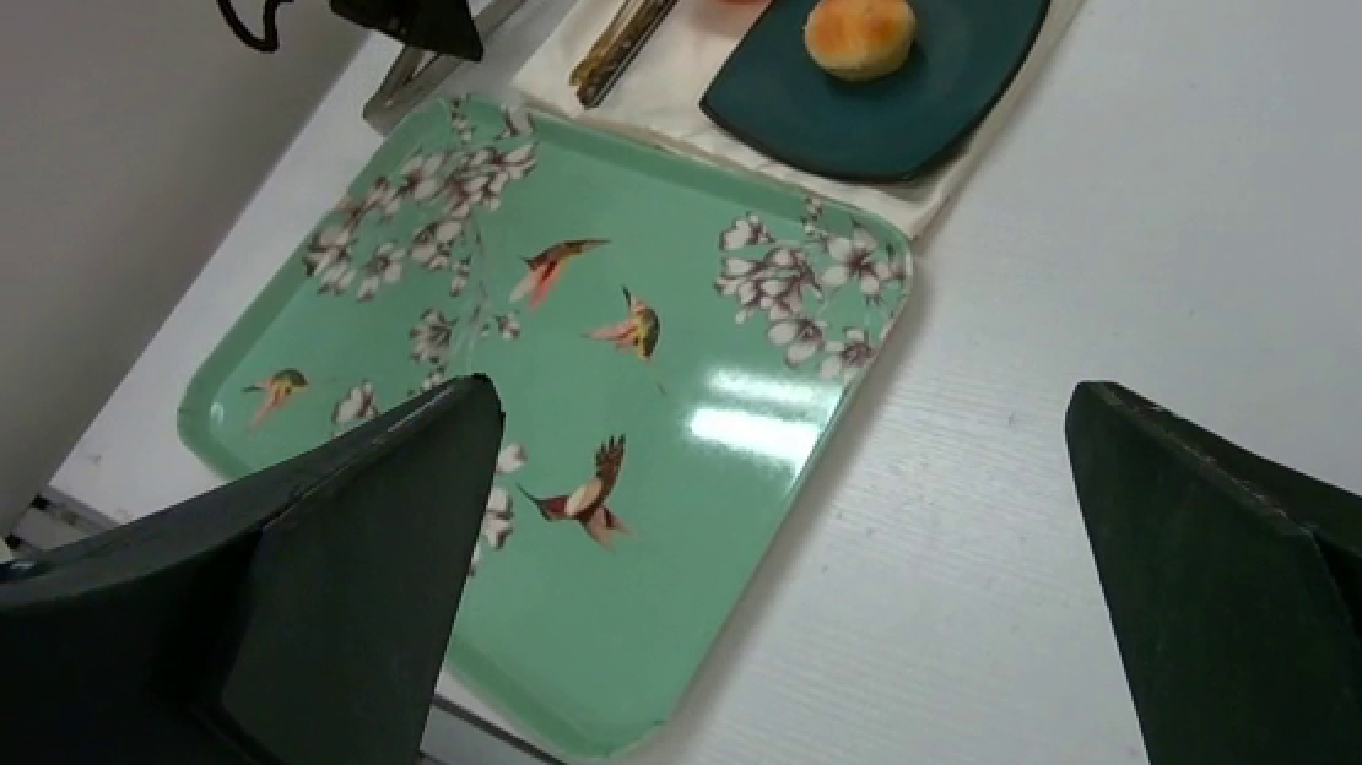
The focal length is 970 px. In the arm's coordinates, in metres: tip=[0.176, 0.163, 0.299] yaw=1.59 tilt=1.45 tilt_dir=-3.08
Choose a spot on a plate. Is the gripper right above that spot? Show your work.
Plate: at (879, 133)
Going straight down, the gripper lands at: (1044, 709)
Offset right in the picture: about -0.047 m
Offset up in the picture: about 0.304 m
Picture right, in the arm's axes = (cos(yaw), sin(yaw)) = (cos(1.59), sin(1.59)) = (-0.019, 1.000)
Picture up, in the arm's axes = (-sin(yaw), cos(yaw)) = (-1.000, -0.019)
Move = offset right * picture right + offset up * picture up = -0.047 * (-0.019, 1.000) + 0.304 * (-1.000, -0.019) = (-0.303, -0.053) m
Target = tip + move = (0.176, 0.163) + (-0.303, -0.053) = (-0.127, 0.110) m
Distance to move = sqrt((-0.303)^2 + (-0.053)^2) = 0.308 m
Lined up (within 0.02 m)? 0.308 >= 0.02, so no
